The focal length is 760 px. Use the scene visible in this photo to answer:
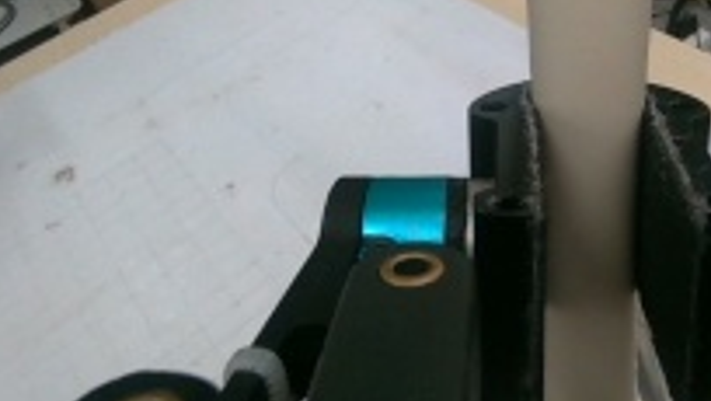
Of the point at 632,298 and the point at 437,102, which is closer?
the point at 632,298

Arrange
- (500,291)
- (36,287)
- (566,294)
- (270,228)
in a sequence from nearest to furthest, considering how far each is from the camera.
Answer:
1. (500,291)
2. (566,294)
3. (270,228)
4. (36,287)

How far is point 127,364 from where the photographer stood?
0.489 meters

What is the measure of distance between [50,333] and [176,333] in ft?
0.299

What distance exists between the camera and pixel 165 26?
763 mm

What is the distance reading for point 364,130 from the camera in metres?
0.560

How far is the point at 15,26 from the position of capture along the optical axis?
88.13 inches

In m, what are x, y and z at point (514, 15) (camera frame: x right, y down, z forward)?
(0.129, -0.150, 0.597)

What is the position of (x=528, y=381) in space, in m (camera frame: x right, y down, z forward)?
(0.018, 0.019, 0.079)

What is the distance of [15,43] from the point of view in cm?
216.8

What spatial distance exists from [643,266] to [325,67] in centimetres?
54.9

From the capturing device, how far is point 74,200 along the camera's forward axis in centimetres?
61.7

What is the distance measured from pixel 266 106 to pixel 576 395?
20.70 inches

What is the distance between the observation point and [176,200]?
576mm

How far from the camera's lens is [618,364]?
110 mm

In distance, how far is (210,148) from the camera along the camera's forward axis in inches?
23.85

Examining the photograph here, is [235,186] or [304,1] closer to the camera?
[235,186]

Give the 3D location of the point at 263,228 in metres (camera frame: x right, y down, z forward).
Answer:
(-0.058, 0.017, 0.527)

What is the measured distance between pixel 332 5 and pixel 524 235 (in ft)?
2.117

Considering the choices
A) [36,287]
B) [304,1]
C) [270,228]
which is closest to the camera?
[270,228]

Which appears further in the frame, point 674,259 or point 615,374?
point 615,374

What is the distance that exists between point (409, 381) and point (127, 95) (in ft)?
2.227
